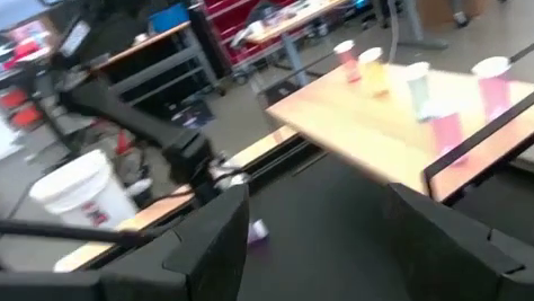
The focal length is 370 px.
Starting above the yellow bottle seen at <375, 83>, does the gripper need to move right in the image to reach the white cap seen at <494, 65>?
yes
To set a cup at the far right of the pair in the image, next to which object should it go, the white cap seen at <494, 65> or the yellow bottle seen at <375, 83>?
the white cap
